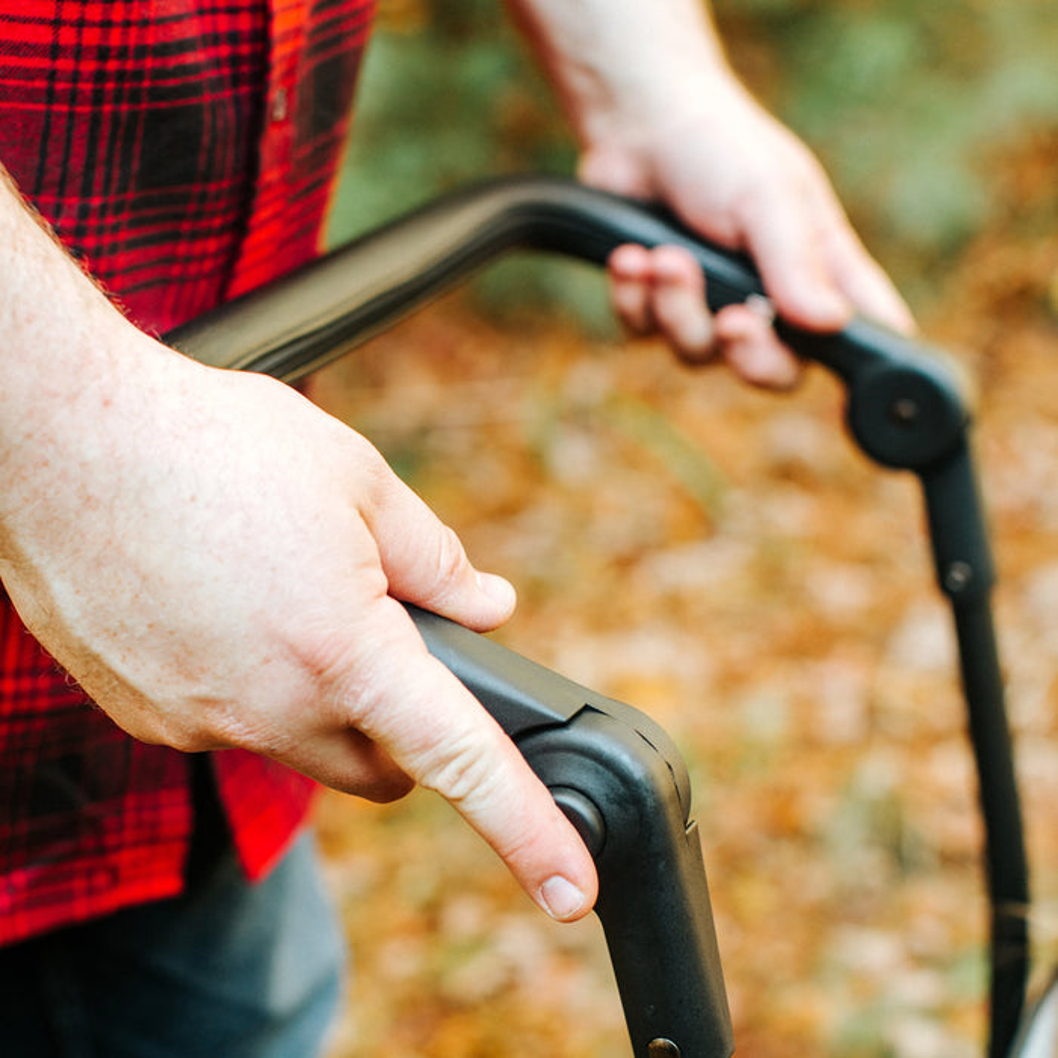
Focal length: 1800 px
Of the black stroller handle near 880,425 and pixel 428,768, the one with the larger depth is the black stroller handle near 880,425.
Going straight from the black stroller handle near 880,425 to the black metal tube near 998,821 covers one hundred eighty-two millimetres.
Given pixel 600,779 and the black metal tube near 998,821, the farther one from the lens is the black metal tube near 998,821.
